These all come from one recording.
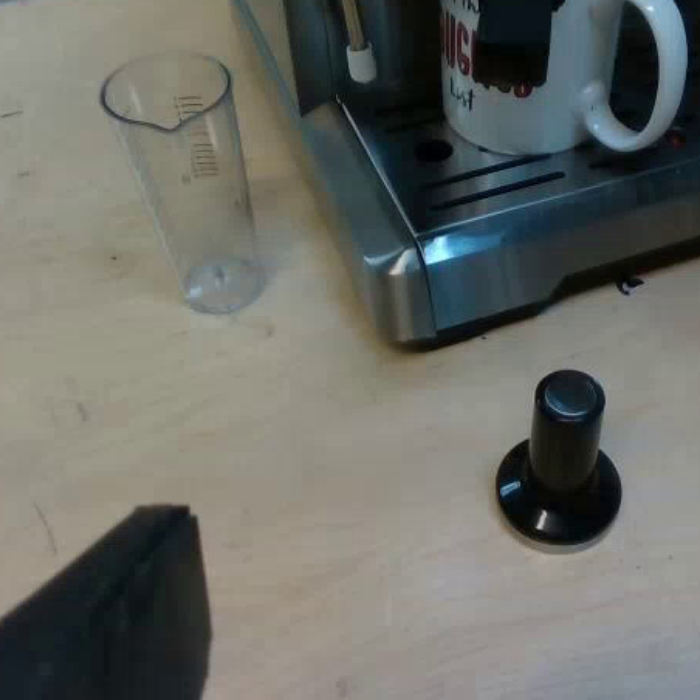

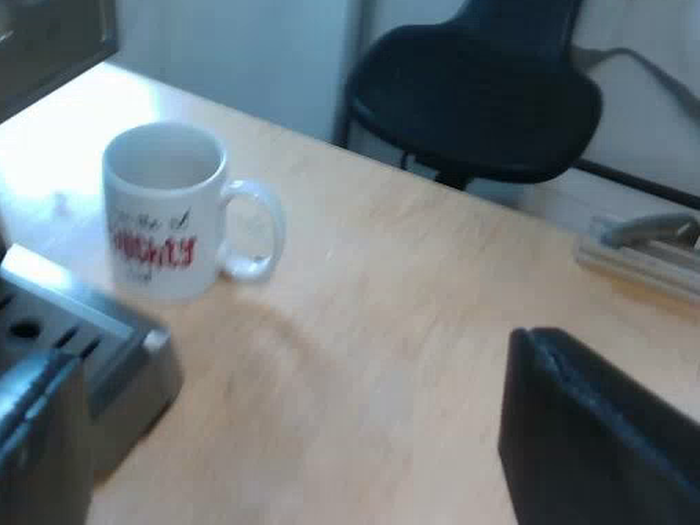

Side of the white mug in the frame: left.
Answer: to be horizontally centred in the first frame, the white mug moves left.
